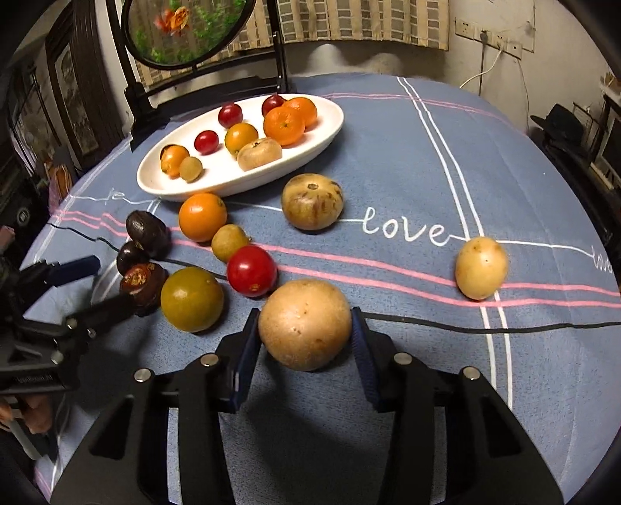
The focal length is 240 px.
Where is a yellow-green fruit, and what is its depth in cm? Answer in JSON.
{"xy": [193, 297], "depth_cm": 11.7}
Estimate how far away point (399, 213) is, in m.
0.17
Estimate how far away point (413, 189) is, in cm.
18.2
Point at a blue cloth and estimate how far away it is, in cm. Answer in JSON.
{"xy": [432, 169], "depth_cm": 19.4}
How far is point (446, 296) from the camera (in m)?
0.13
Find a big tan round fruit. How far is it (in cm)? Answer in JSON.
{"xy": [305, 319], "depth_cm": 9.6}
